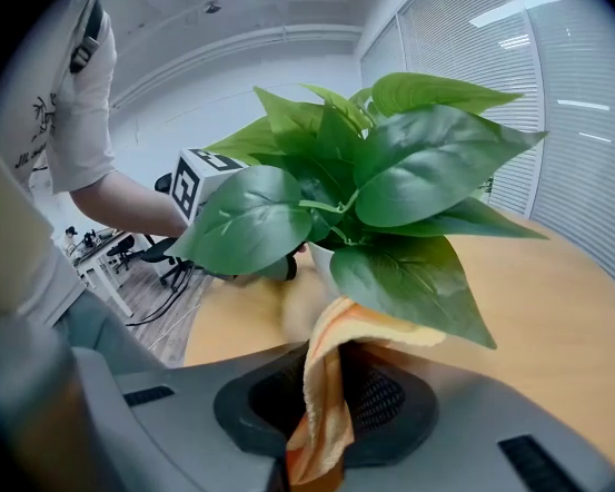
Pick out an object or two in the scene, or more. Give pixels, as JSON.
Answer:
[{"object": "orange cloth", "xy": [320, 417]}]

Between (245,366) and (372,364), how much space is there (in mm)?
59

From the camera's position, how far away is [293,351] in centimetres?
8.7

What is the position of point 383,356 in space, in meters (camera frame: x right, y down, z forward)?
(0.038, 0.057, 0.071)

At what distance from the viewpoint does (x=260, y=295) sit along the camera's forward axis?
226 millimetres

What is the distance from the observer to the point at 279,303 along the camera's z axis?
208mm

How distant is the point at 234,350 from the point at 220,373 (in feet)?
0.40

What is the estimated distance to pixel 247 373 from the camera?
61 millimetres

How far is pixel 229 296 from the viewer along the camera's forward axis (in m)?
0.23

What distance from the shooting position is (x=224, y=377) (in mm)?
57

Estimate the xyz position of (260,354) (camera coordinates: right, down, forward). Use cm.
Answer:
(-2.6, 5.8, 8.0)

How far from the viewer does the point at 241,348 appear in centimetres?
16.0

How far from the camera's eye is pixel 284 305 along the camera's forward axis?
0.20 meters
